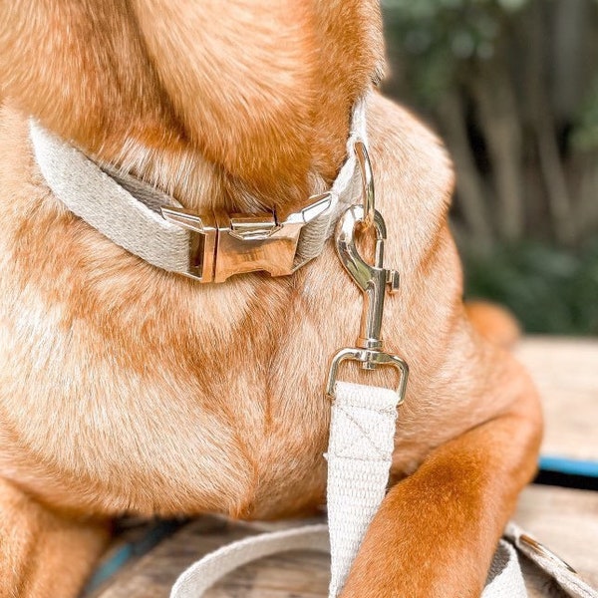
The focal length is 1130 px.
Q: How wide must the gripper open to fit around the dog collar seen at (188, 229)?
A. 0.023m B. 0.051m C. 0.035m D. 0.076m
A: A
